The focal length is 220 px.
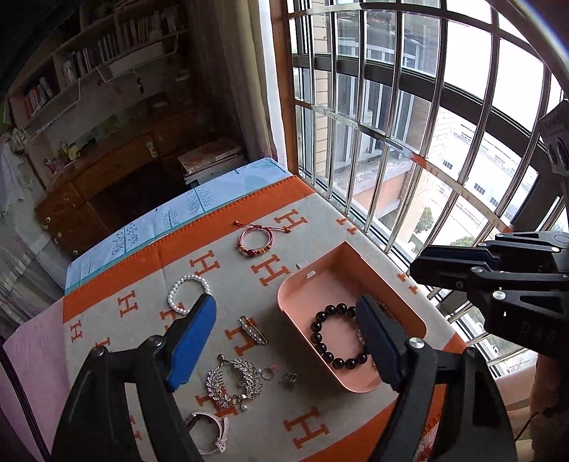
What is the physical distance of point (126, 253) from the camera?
39.6cm

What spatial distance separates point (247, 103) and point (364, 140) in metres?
0.40

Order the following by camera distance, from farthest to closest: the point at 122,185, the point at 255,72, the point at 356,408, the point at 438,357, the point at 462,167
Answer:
the point at 122,185 → the point at 255,72 → the point at 462,167 → the point at 356,408 → the point at 438,357

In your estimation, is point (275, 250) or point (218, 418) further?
point (275, 250)

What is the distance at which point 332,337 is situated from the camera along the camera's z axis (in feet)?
0.87

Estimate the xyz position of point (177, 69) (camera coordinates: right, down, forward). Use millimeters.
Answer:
(-655, -1073, 925)

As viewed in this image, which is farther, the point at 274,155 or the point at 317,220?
the point at 274,155

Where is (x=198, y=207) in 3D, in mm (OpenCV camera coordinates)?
(-188, -76, 460)

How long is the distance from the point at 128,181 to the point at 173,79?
0.70m

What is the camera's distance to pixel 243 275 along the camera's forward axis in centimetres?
34.2

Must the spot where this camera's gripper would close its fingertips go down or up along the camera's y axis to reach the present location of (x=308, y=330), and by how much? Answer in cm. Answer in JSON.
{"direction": "down", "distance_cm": 8.5}

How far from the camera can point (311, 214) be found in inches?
16.24

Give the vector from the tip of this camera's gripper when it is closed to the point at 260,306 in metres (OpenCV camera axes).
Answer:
(-0.032, 0.060, 0.177)

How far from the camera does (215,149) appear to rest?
85.2 cm

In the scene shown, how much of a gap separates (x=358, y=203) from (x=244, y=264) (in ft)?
2.18

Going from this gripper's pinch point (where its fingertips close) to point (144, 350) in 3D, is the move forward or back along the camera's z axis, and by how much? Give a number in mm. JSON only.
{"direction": "back", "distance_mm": 65}

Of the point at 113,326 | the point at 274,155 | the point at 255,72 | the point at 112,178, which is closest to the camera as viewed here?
the point at 113,326

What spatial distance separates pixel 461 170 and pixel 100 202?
1.55 metres

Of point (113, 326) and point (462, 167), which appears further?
point (462, 167)

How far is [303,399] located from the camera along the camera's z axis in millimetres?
219

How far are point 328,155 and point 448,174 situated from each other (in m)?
0.59

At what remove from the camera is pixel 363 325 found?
10.2 cm

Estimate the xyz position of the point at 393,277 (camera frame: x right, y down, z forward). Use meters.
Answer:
(0.176, 0.057, 0.314)

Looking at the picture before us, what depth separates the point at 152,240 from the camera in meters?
0.41

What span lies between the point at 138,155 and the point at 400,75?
1.10 m

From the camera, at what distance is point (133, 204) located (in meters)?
1.20

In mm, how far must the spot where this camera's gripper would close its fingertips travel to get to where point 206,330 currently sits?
51
